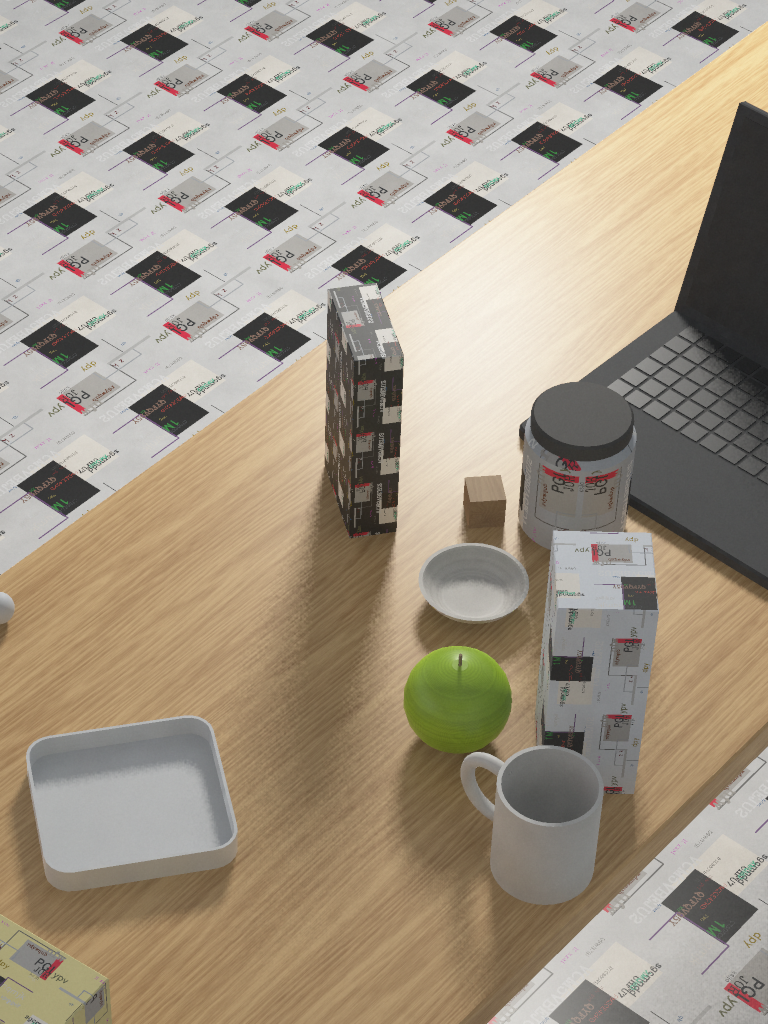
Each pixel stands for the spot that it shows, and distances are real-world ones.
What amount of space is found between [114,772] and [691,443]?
0.552m

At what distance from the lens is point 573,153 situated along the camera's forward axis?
3750 mm

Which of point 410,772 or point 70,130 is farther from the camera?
point 70,130

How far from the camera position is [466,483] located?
6.878ft

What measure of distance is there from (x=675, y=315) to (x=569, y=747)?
52.8cm

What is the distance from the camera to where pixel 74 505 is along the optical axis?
3.213 metres

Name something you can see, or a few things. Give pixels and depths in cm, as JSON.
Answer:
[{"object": "mug", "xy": [546, 797], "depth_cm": 186.5}, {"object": "jar", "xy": [576, 462], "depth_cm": 201.7}]

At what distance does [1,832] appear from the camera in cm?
186.9

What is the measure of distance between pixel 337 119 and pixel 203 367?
558 millimetres

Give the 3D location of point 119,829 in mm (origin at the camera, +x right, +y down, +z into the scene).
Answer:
(-180, 217, 1870)

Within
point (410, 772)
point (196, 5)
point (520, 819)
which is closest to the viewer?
point (520, 819)

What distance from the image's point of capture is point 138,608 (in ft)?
6.655

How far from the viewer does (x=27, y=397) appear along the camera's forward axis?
10.993 ft

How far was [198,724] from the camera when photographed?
6.323 ft

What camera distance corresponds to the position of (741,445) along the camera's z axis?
7.085 ft

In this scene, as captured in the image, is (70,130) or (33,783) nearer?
(33,783)

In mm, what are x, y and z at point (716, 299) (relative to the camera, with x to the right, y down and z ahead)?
(273, -175, 2253)

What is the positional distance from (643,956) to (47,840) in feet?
3.429
